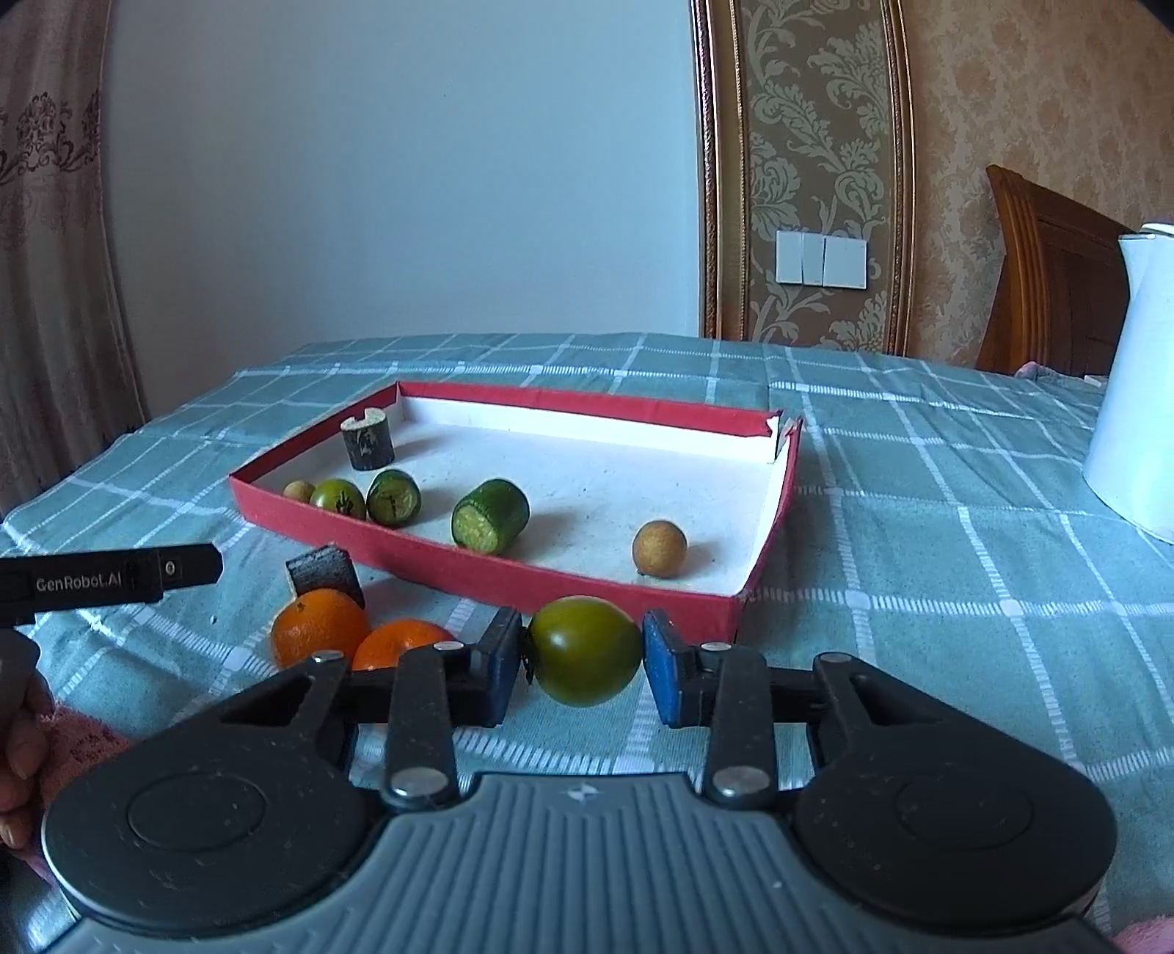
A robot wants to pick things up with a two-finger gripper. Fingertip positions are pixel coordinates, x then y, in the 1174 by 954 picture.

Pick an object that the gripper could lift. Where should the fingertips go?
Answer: [[615, 565], [701, 563]]

